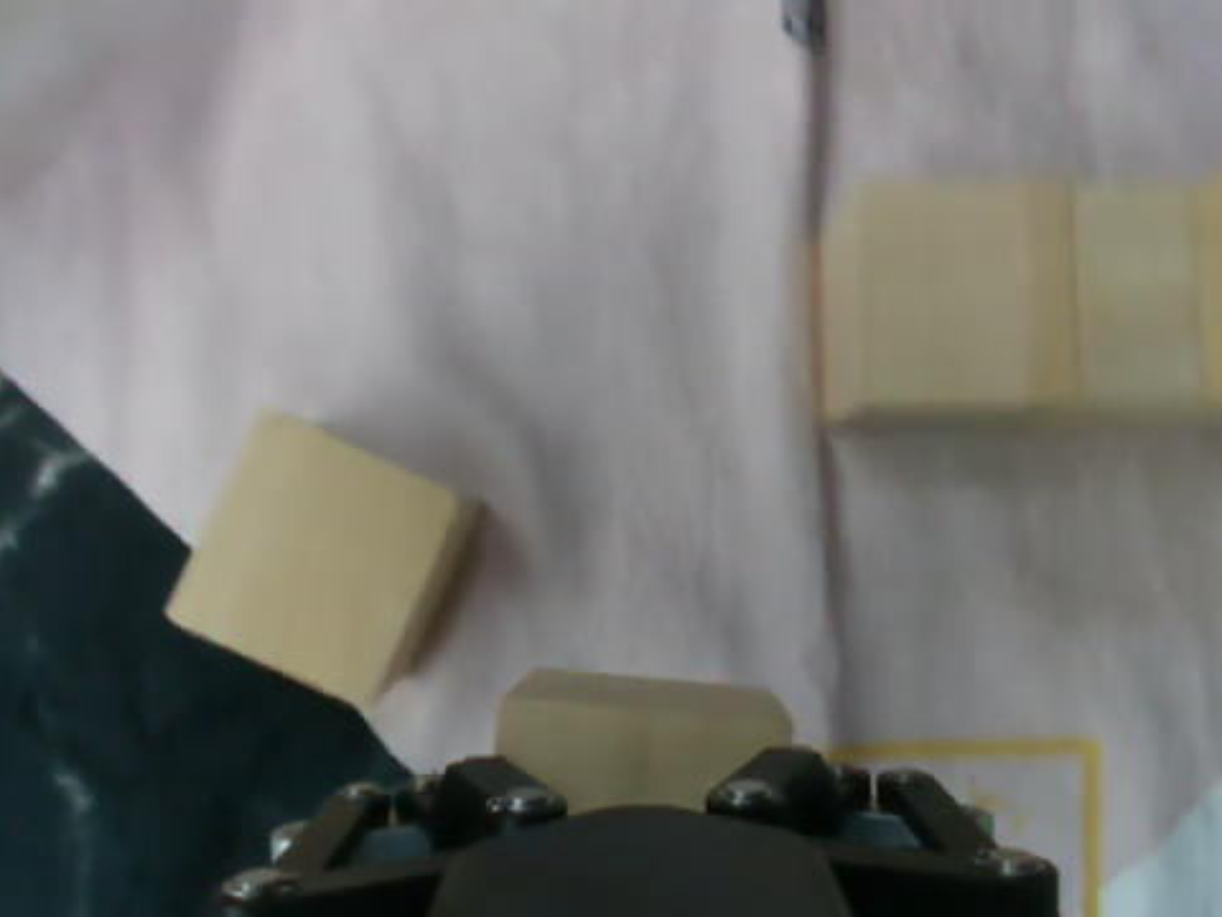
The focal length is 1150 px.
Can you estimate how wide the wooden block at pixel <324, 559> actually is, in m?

0.062 m

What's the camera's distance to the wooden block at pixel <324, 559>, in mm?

304 mm

